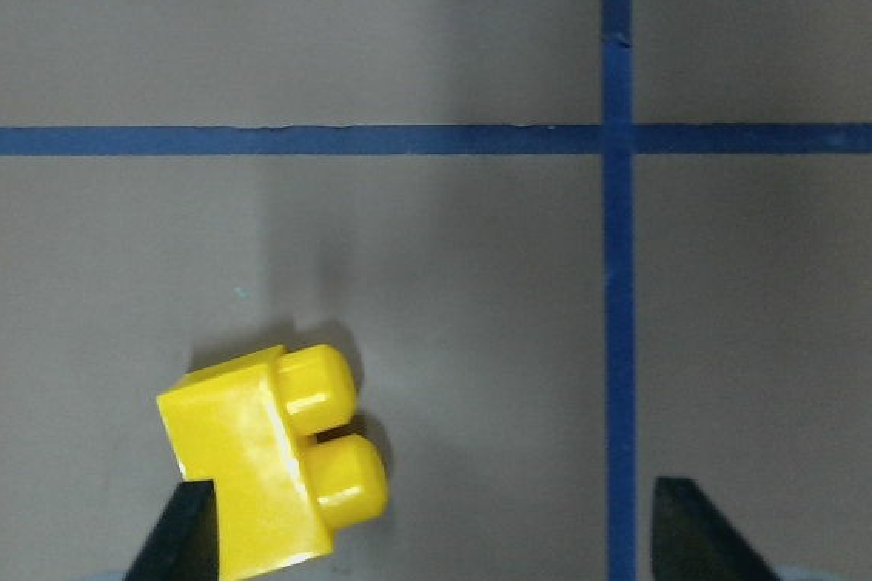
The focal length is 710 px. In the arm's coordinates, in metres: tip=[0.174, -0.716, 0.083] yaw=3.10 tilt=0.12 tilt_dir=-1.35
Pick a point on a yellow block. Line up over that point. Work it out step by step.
Yellow block: at (247, 416)
Going straight down, the gripper lands at: (429, 399)
Error right in the picture ≈ -0.056 m
Error up in the picture ≈ 0.002 m
Picture right, in the arm's axes = (cos(yaw), sin(yaw)) = (cos(3.10), sin(3.10)) = (-0.999, 0.042)
Picture up, in the arm's axes = (-sin(yaw), cos(yaw)) = (-0.042, -0.999)
Move = error right · picture right + error up · picture up = -0.056 · (-0.999, 0.042) + 0.002 · (-0.042, -0.999) = (0.056, -0.004) m
Goal = tip + move = (0.174, -0.716) + (0.056, -0.004) = (0.230, -0.720) m
Distance to move = √(0.056² + (-0.004)²) = 0.056 m
Lined up before moving (within 0.02 m)? 0.056 ≥ 0.02, so no
